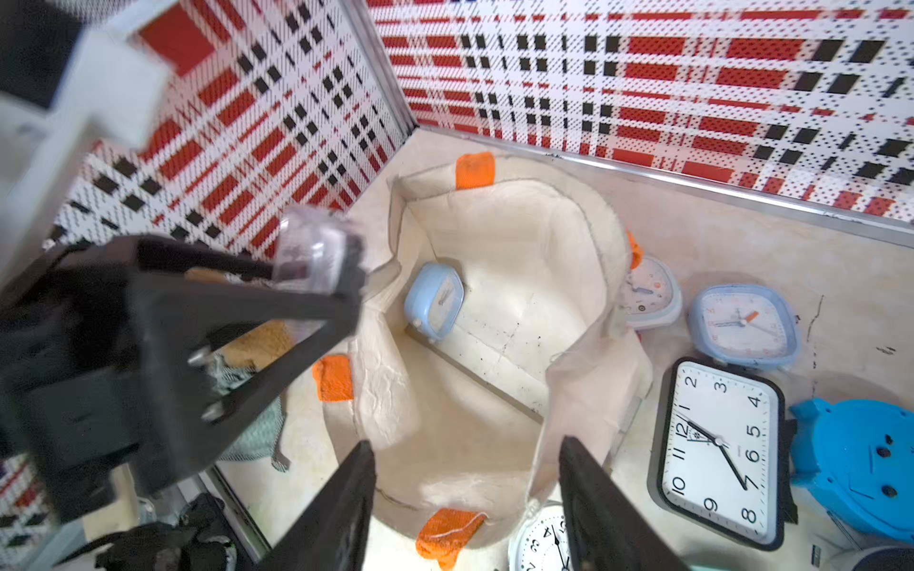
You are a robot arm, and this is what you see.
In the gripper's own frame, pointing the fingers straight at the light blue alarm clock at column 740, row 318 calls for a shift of 32.3 centimeters to the right and 11.4 centimeters down.
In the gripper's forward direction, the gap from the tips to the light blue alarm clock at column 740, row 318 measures 25.4 centimeters.
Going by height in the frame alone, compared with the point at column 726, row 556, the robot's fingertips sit higher.
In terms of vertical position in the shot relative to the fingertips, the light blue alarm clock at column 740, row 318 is further up.
